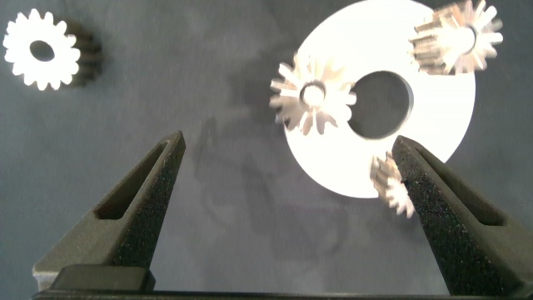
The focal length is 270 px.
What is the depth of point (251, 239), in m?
0.224
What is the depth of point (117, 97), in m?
0.188
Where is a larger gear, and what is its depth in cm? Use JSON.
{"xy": [52, 54], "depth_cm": 16.7}
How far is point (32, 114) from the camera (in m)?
0.188
